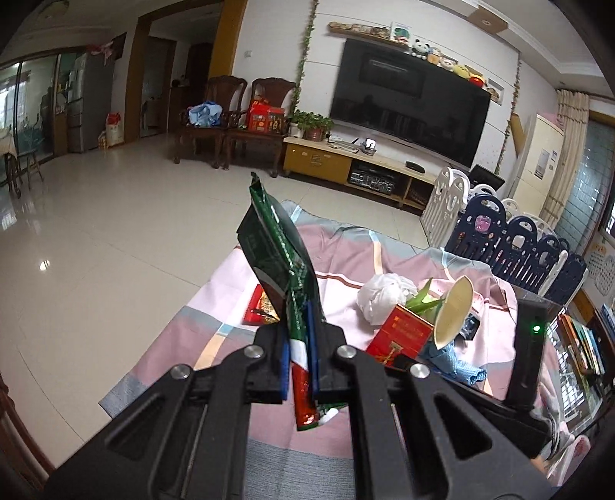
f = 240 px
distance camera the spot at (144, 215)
about 136 centimetres

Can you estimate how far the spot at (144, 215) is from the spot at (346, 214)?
about 150 centimetres

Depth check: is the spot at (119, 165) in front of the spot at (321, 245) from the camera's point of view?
no

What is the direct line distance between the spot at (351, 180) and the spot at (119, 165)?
about 265 centimetres

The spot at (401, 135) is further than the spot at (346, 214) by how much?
about 29 centimetres

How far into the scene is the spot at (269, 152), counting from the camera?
about 252 centimetres

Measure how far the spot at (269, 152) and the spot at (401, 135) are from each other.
about 147 centimetres

